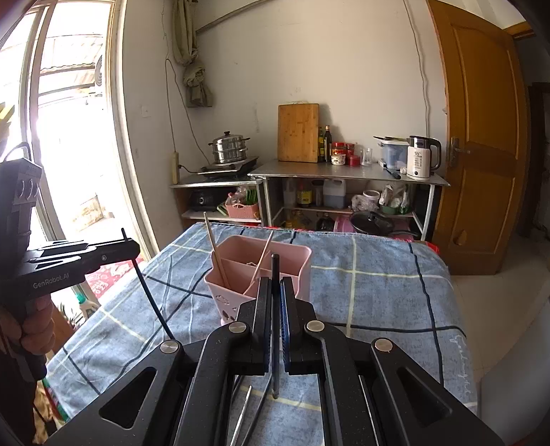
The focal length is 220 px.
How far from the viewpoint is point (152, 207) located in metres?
1.365

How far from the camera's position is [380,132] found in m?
1.328

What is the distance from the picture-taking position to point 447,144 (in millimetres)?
929

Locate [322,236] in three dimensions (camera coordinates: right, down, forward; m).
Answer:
(0.133, 0.037, 0.600)

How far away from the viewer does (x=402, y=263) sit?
454 mm

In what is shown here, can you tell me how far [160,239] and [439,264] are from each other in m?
1.632

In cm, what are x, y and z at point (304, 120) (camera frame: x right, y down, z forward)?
(21.1, -73.3, 143.2)

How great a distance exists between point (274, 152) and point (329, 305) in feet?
4.821

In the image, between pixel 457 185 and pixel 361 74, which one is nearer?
pixel 457 185

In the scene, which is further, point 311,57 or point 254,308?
point 311,57

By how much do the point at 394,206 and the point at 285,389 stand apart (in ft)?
4.719

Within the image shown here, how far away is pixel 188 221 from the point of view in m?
1.660

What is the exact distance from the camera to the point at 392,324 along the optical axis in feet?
1.013

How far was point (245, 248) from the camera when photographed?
14.45 inches

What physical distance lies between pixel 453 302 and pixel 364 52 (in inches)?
63.32

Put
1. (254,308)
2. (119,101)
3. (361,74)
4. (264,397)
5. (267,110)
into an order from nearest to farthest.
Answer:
(254,308) < (264,397) < (119,101) < (361,74) < (267,110)

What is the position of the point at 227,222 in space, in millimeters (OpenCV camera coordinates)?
(-348, -6, 1592)

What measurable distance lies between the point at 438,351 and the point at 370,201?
4.254ft

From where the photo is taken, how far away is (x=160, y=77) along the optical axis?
117.1cm

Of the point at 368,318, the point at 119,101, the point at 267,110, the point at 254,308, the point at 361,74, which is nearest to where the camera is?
the point at 254,308

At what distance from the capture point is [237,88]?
150.9 centimetres

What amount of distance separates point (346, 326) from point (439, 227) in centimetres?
126.8
